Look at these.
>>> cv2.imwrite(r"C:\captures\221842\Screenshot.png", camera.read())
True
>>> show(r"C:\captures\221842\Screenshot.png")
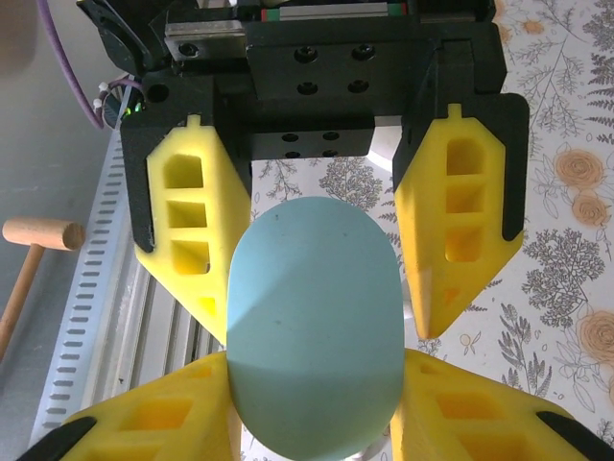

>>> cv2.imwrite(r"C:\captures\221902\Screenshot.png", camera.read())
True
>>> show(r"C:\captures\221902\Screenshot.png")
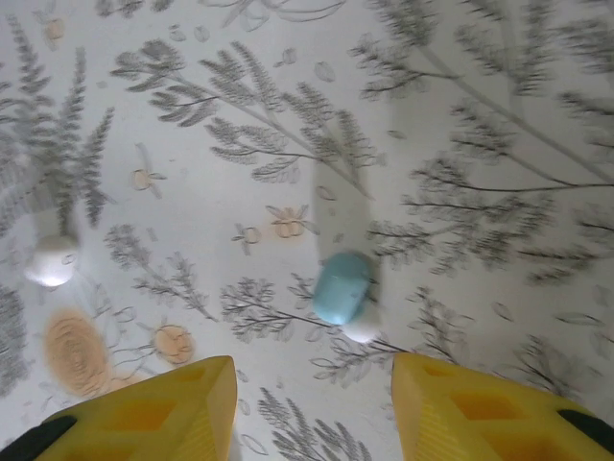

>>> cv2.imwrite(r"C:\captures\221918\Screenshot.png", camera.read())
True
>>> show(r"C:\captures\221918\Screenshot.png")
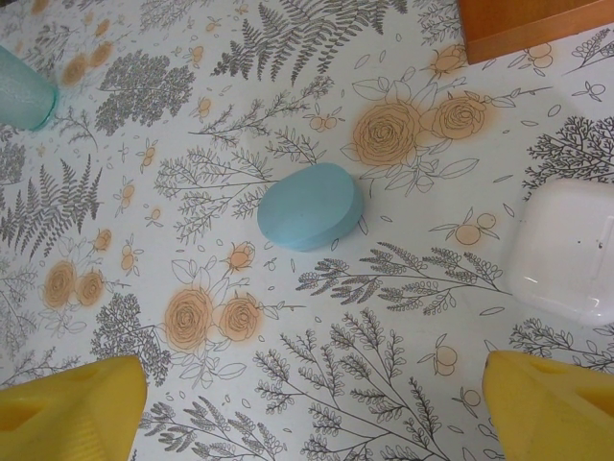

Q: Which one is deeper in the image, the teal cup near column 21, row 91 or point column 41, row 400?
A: The teal cup near column 21, row 91.
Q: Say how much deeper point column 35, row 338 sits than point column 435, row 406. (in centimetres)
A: 13.4 cm.
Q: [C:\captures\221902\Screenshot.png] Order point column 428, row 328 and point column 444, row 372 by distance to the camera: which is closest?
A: Point column 444, row 372.
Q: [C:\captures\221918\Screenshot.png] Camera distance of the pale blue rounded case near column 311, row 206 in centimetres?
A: 20.1 cm.
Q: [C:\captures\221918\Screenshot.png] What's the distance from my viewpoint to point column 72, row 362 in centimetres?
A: 28.2 cm.
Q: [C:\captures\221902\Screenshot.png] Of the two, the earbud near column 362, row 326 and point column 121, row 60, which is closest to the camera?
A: The earbud near column 362, row 326.
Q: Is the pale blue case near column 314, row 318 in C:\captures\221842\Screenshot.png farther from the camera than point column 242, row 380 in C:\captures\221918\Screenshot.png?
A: No.
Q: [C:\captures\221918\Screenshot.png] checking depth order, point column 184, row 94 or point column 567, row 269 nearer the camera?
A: Point column 567, row 269.
